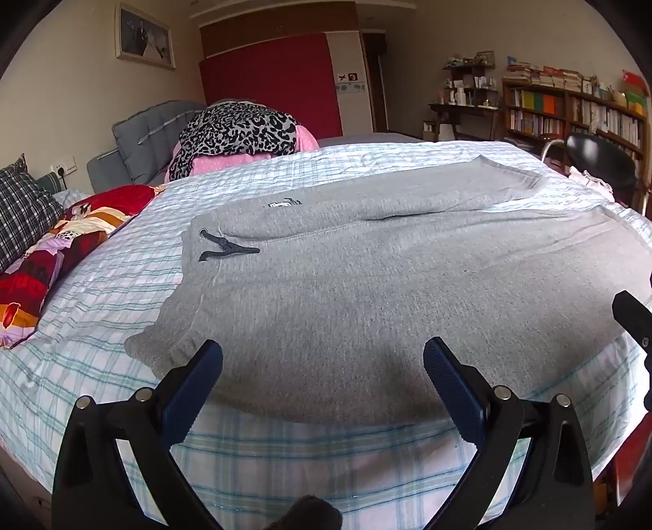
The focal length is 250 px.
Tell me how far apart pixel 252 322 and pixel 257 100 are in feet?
11.85

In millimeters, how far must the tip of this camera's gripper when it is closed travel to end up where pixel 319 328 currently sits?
31

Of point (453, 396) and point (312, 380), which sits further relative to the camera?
point (312, 380)

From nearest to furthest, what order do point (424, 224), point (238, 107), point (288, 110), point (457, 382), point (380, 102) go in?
point (457, 382), point (424, 224), point (238, 107), point (288, 110), point (380, 102)

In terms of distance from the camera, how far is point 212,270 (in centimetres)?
24.2

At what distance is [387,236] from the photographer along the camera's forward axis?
0.27 metres

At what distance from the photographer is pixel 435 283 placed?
0.606 feet

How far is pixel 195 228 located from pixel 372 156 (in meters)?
0.51

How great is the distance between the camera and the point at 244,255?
0.26m

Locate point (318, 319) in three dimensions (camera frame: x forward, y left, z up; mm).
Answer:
(168, 3, -34)

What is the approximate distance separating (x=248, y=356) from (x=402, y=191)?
36.9cm

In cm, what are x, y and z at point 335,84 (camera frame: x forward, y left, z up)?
(301.1, -19.4, 277.3)

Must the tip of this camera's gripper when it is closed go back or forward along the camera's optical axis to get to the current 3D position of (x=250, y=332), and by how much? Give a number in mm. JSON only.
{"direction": "forward", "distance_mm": 38}

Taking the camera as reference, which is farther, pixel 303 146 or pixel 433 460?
pixel 303 146

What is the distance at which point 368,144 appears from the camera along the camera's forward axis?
675 mm

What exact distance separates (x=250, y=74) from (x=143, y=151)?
2532 millimetres

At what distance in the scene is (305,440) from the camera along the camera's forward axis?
0.360 ft

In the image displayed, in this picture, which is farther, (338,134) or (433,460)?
(338,134)

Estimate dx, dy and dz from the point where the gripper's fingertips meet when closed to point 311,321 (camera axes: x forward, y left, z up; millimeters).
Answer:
(37, 7, 0)

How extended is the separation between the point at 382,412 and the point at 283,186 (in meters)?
0.51

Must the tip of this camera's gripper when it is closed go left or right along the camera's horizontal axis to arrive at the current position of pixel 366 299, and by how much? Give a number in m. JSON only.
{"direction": "right", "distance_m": 0.031}

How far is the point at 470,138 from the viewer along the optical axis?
8.367 ft

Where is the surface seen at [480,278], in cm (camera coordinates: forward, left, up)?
(18.0, -13.2, -0.7)

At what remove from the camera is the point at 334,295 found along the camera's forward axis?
18.5 cm

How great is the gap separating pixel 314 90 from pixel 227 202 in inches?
127.79

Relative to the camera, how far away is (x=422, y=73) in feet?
9.50

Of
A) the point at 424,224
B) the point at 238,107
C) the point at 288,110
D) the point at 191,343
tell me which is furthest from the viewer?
the point at 288,110
